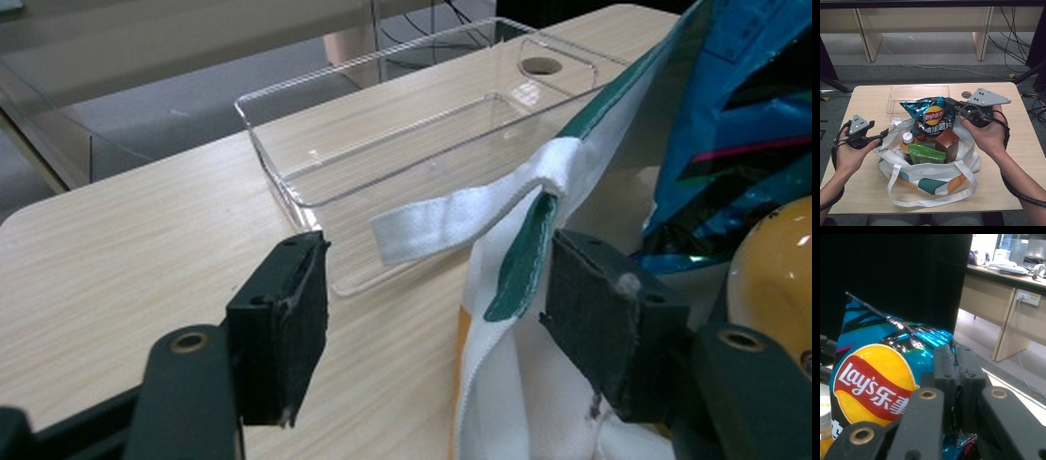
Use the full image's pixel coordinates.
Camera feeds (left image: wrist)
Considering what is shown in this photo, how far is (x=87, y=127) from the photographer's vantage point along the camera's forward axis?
5.864 ft

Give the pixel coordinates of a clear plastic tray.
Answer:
[289,182]

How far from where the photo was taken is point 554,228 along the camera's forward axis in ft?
0.36

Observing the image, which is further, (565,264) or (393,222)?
(393,222)

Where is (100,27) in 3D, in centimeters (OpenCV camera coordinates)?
(-85.6, -56.7, 115.6)

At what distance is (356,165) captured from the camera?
37.1 centimetres

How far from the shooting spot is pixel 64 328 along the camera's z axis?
0.27 m

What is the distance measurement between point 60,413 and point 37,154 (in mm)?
1411

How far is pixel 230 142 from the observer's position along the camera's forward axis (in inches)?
16.29

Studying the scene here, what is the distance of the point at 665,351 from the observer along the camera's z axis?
0.219 feet

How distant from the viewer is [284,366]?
7.1 cm

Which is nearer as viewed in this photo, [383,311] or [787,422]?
[787,422]

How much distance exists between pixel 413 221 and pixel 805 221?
0.12 meters

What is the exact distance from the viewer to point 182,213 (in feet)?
1.12

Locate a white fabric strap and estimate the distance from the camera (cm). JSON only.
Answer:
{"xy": [450, 215], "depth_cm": 16.6}

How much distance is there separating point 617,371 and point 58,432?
0.09 metres

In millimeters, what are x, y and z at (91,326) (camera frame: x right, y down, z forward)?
(-204, 63, 268)

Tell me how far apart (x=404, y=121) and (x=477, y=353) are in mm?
343
